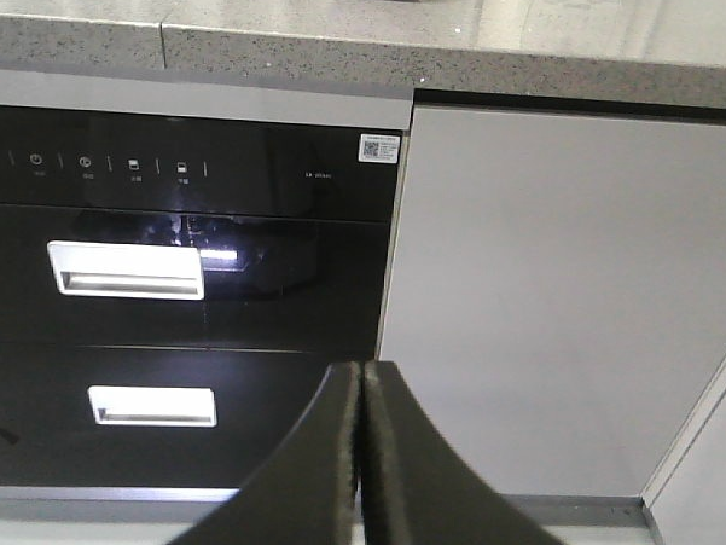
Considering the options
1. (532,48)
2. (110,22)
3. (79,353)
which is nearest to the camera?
(110,22)

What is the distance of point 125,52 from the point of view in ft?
1.71

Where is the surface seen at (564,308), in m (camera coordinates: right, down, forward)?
(0.253, 0.045, 0.751)

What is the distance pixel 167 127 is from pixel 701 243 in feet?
1.97

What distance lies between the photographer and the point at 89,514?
1042 millimetres

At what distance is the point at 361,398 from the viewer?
0.10m

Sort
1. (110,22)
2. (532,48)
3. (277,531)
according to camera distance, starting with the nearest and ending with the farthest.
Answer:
(277,531)
(110,22)
(532,48)

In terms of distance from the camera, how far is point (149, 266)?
27.29 inches

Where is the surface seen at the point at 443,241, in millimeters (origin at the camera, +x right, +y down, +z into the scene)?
(93, -36, 679)

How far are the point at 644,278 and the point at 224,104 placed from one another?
52.3cm

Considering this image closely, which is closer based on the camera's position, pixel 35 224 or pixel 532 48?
pixel 532 48

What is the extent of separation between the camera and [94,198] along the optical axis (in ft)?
2.08

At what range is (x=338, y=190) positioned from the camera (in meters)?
0.64

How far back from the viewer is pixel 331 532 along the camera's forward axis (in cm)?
6.4

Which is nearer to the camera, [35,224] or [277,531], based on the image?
[277,531]

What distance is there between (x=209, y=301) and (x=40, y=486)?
0.50 meters

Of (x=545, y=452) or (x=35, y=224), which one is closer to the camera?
(x=35, y=224)

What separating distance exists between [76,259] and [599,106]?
1.921ft

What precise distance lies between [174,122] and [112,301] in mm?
258

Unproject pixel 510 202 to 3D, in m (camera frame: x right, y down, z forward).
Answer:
(0.161, -0.077, 0.648)

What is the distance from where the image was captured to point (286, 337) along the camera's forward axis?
0.77 meters

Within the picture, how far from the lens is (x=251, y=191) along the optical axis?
2.082 feet

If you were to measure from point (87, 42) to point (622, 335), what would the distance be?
0.69 m
